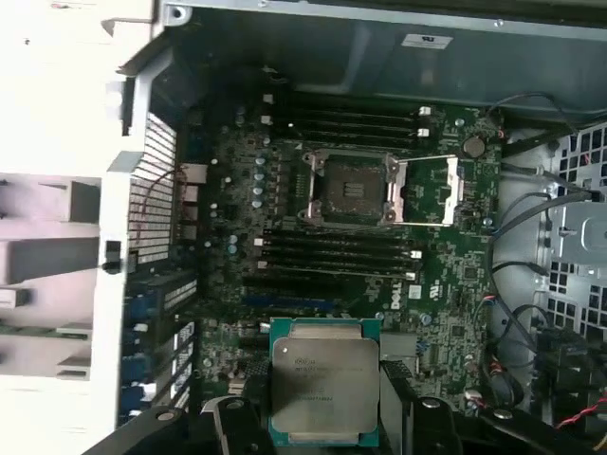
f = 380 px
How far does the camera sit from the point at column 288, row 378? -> Roughly 5.7 in.
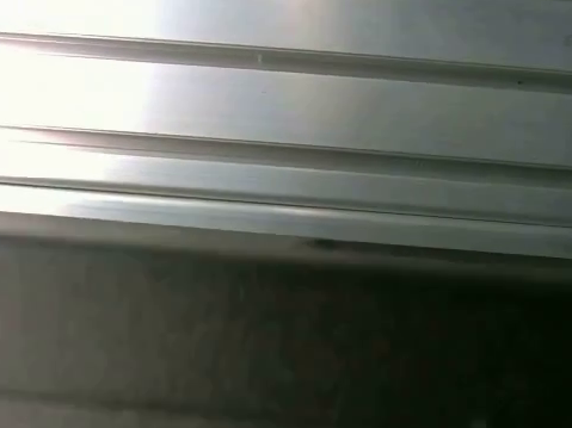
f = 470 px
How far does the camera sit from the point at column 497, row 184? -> Roughly 8.1 in.
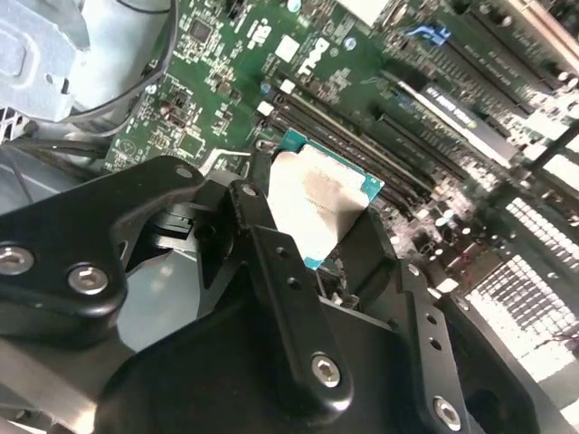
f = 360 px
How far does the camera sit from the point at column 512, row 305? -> Roughly 10.5 in.
